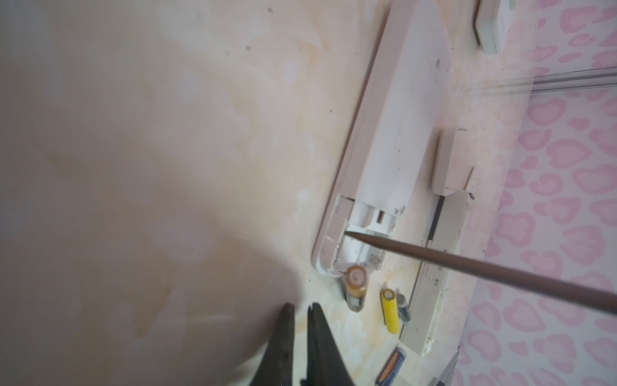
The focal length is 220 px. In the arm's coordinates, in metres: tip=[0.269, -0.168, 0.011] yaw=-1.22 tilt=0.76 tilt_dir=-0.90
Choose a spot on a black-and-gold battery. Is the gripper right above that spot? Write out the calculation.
Black-and-gold battery: pixel (355, 290)
Going straight down, the gripper lands at: (290, 310)
Offset right in the image ≈ 0.030 m
Offset up in the image ≈ 0.002 m
Image right, in the arm's axes = (cos(yaw), sin(yaw)) = (cos(-1.22), sin(-1.22)) = (0.344, -0.939)
Image up, in the arm's axes = (-sin(yaw), cos(yaw)) = (0.939, 0.344)
Move = offset right × image right + offset up × image up = 0.030 × (0.344, -0.939) + 0.002 × (0.939, 0.344) = (0.012, -0.027) m
Goal = tip + move = (0.269, -0.168) + (0.012, -0.027) = (0.281, -0.195) m
Length of the move = √(0.012² + (-0.027)²) = 0.030 m
Lined up (within 0.02 m)? 0.030 ≥ 0.02, so no
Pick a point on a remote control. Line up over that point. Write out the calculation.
Remote control: pixel (383, 151)
Going straight down, the gripper lands at: (290, 310)
Offset right in the image ≈ 0.039 m
Offset up in the image ≈ 0.066 m
Image right, in the arm's axes = (cos(yaw), sin(yaw)) = (cos(-1.22), sin(-1.22)) = (0.344, -0.939)
Image up, in the arm's axes = (-sin(yaw), cos(yaw)) = (0.939, 0.344)
Move = offset right × image right + offset up × image up = 0.039 × (0.344, -0.939) + 0.066 × (0.939, 0.344) = (0.075, -0.014) m
Goal = tip + move = (0.269, -0.168) + (0.075, -0.014) = (0.344, -0.182) m
Length of the move = √(0.075² + (-0.014)²) = 0.076 m
Already lined up (within 0.02 m)? 0.076 ≥ 0.02, so no
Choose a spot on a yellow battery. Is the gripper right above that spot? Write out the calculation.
Yellow battery: pixel (390, 310)
Going straight down, the gripper lands at: (290, 310)
Offset right in the image ≈ 0.092 m
Offset up in the image ≈ -0.049 m
Image right, in the arm's axes = (cos(yaw), sin(yaw)) = (cos(-1.22), sin(-1.22)) = (0.344, -0.939)
Image up, in the arm's axes = (-sin(yaw), cos(yaw)) = (0.939, 0.344)
Move = offset right × image right + offset up × image up = 0.092 × (0.344, -0.939) + (-0.049) × (0.939, 0.344) = (-0.014, -0.103) m
Goal = tip + move = (0.269, -0.168) + (-0.014, -0.103) = (0.255, -0.271) m
Length of the move = √((-0.014)² + (-0.103)²) = 0.104 m
Lined up (within 0.02 m)? 0.104 ≥ 0.02, so no
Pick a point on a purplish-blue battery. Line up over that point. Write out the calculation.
Purplish-blue battery: pixel (390, 366)
Going straight down, the gripper lands at: (290, 310)
Offset right in the image ≈ 0.117 m
Offset up in the image ≈ -0.124 m
Image right, in the arm's axes = (cos(yaw), sin(yaw)) = (cos(-1.22), sin(-1.22)) = (0.344, -0.939)
Image up, in the arm's axes = (-sin(yaw), cos(yaw)) = (0.939, 0.344)
Move = offset right × image right + offset up × image up = 0.117 × (0.344, -0.939) + (-0.124) × (0.939, 0.344) = (-0.076, -0.153) m
Goal = tip + move = (0.269, -0.168) + (-0.076, -0.153) = (0.193, -0.321) m
Length of the move = √((-0.076)² + (-0.153)²) = 0.171 m
Already lined up (within 0.02 m)? 0.171 ≥ 0.02, so no
